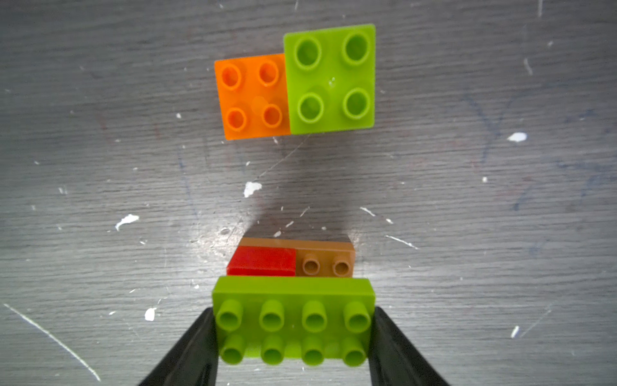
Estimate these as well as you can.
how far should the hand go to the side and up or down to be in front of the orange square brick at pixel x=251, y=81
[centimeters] 2.1 cm to the left, 8.7 cm up
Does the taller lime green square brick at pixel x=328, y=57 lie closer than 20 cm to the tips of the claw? yes
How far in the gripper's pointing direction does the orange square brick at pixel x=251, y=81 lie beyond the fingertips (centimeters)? about 3.9 cm
